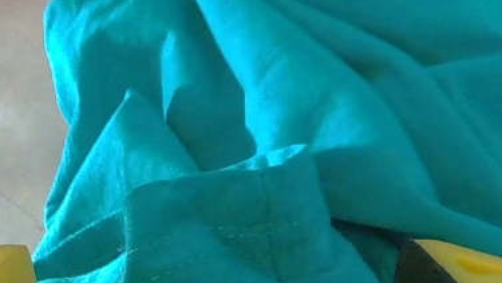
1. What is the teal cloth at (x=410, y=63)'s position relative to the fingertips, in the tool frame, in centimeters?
right by 5.6 centimeters, up by 0.9 centimeters, forward by 6.7 centimeters
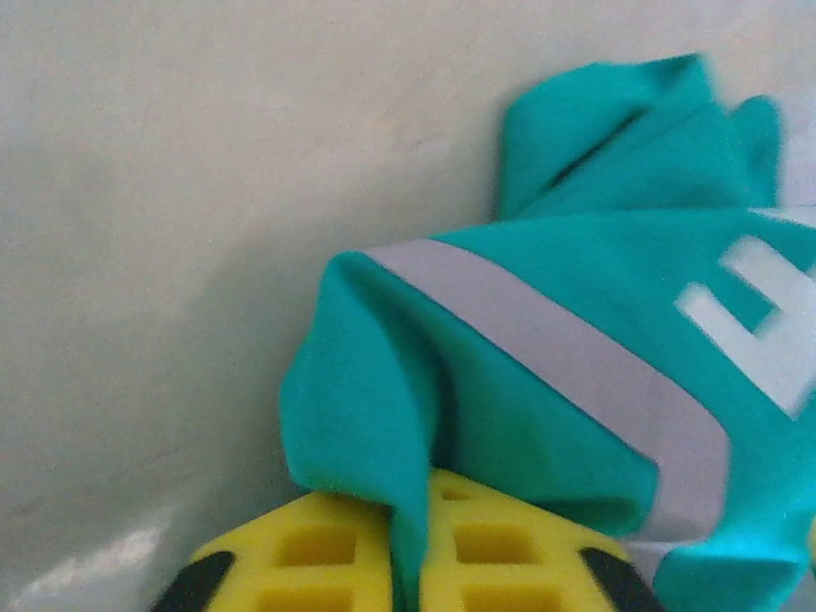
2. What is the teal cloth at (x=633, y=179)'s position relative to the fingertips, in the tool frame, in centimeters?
right by 5.4 centimeters, up by 4.8 centimeters, forward by 5.1 centimeters
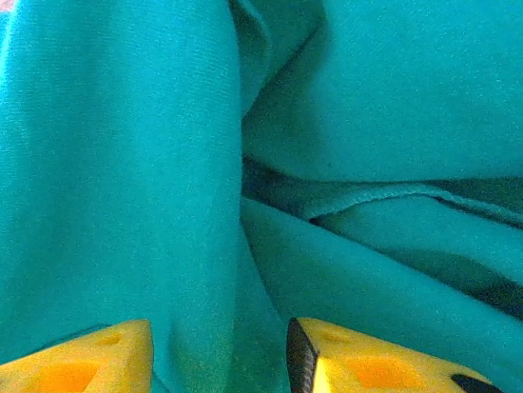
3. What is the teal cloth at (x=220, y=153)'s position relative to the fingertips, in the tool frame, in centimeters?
left by 0.0 centimeters, up by 4.5 centimeters, forward by 1.1 centimeters
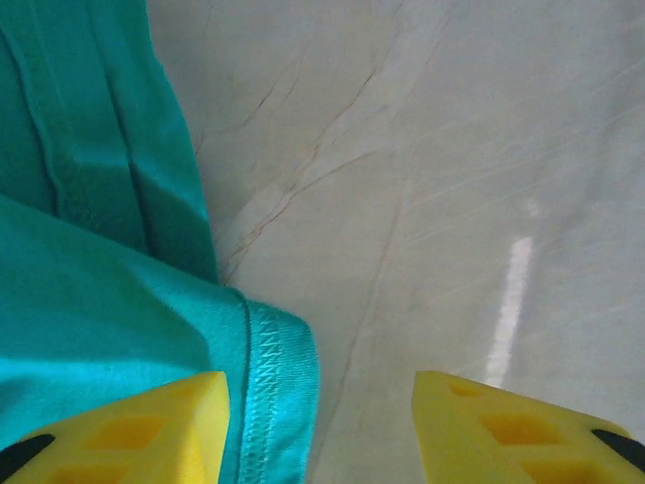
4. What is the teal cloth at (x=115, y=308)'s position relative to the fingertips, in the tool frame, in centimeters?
left by 5.1 centimeters, up by 1.5 centimeters, forward by 1.3 centimeters
